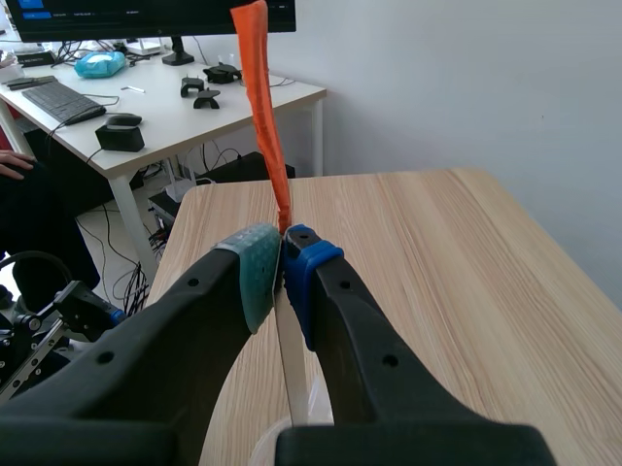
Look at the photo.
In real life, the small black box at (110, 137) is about 10.0 cm long.
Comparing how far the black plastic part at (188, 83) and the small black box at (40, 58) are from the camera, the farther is the small black box.
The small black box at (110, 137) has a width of 5.2 cm.
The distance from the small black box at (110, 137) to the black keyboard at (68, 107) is 35.7 cm.
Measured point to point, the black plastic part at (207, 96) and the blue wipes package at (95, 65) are 60.6 cm apart.
